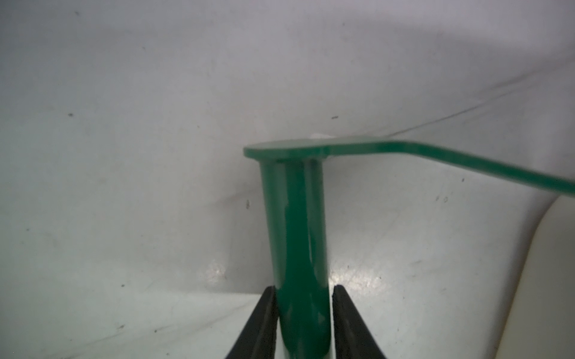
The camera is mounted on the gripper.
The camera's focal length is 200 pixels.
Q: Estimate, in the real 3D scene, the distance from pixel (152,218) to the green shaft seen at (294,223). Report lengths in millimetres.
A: Best guess: 60 millimetres.
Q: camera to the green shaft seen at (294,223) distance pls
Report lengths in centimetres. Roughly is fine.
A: Approximately 7 centimetres.
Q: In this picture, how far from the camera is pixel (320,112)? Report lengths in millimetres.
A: Approximately 84 millimetres.
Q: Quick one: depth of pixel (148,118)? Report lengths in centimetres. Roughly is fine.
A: It's roughly 8 centimetres from the lens.
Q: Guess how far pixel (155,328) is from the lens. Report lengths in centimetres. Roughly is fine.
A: It's roughly 9 centimetres from the lens.
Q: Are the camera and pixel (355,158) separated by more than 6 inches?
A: No.
